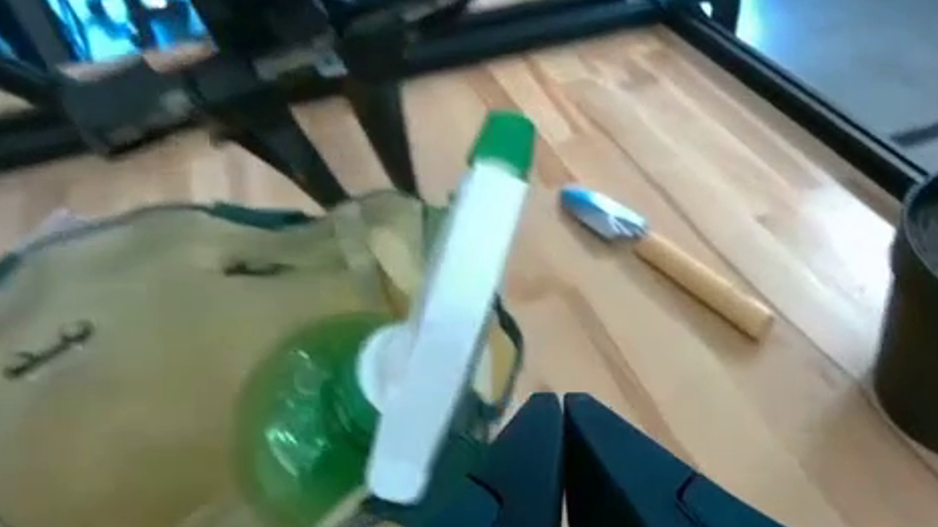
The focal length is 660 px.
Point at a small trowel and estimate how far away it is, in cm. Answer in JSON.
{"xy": [604, 216], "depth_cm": 42.4}
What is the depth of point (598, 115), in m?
0.53
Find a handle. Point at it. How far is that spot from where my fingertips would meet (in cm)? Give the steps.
Where the fingertips would meet: at (573, 428), depth ≈ 10.9 cm
Handle: at (725, 298), depth ≈ 36.3 cm
Forward = object depth - fingertip depth = 36.3 - 10.9 = 25.4 cm
Right of the fingertips ≈ 10.9 cm
Down from the fingertips ≈ -2.8 cm
Straight-line distance = √(forward² + right² + down²) = √(25.4² + 10.9² + (-2.8)²) = 27.8 cm
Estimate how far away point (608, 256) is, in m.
0.41
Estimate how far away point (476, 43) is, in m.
0.59
